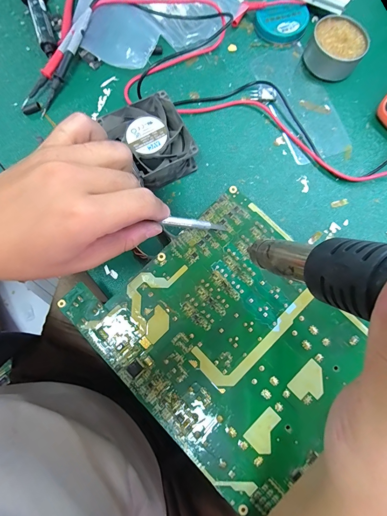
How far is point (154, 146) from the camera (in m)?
0.286
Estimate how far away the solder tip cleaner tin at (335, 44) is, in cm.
33.5
